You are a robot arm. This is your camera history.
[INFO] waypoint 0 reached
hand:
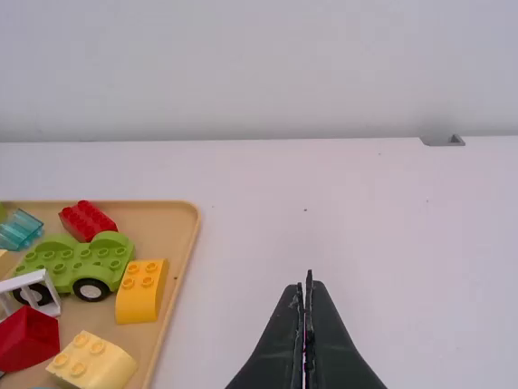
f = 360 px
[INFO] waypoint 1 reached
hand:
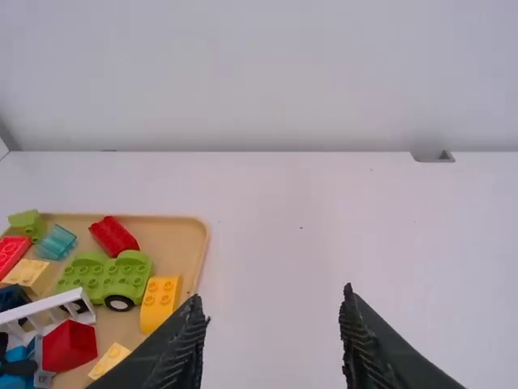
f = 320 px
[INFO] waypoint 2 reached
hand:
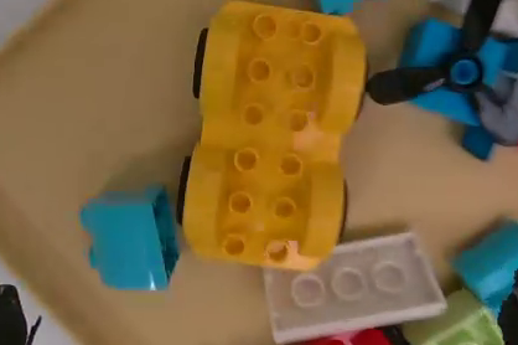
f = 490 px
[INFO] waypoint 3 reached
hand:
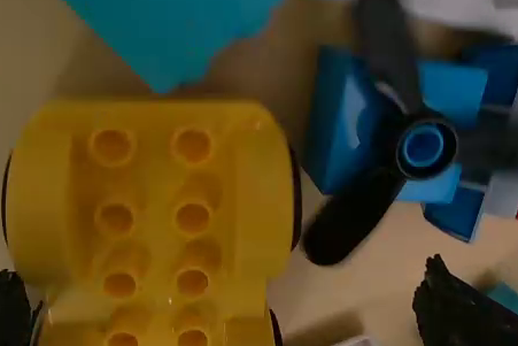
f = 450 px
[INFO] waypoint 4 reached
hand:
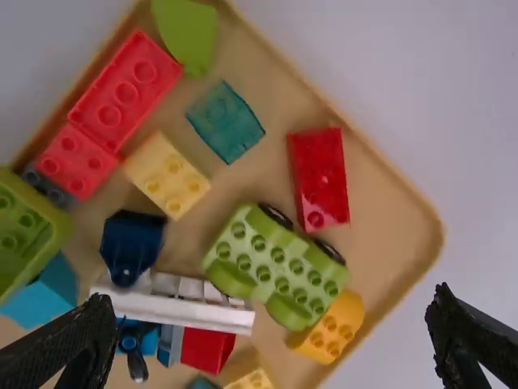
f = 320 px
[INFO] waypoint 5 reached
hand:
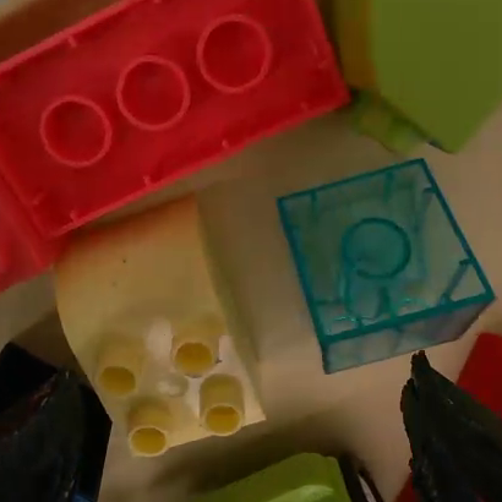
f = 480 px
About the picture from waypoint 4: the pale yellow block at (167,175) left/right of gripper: left
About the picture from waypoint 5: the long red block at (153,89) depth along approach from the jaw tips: 0.02m
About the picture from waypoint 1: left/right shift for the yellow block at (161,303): left 0.10m
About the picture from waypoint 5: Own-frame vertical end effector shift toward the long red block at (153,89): up
